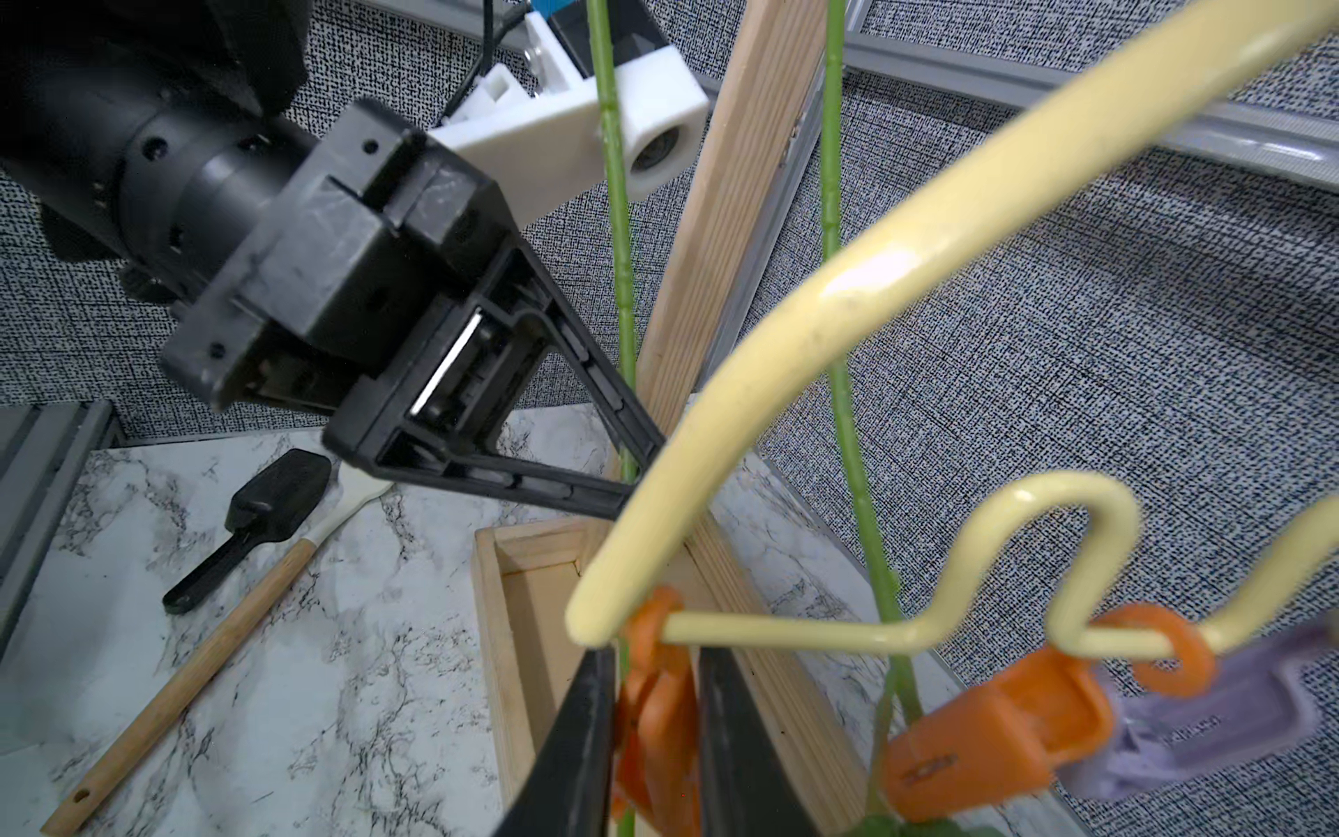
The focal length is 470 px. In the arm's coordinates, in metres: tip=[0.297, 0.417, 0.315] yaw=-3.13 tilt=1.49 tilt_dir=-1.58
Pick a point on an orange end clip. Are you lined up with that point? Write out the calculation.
Orange end clip: at (655, 725)
Spot straight below the gripper: (655, 673)
Gap right in the picture ≈ -0.002 m
Gap up in the picture ≈ -0.012 m
Picture right, in the arm's axes = (cos(yaw), sin(yaw)) = (cos(-3.13), sin(-3.13)) = (-1.000, -0.012)
Picture up, in the arm's axes = (-sin(yaw), cos(yaw)) = (0.012, -1.000)
Move = gap right × picture right + gap up × picture up = -0.002 × (-1.000, -0.012) + (-0.012) × (0.012, -1.000) = (0.002, 0.012) m
Target = tip + move = (0.297, 0.417) + (0.002, 0.012) = (0.299, 0.429) m
Length of the move = √(0.002² + 0.012²) = 0.012 m
Lined up (within 0.02 m)? 0.012 < 0.02, so yes
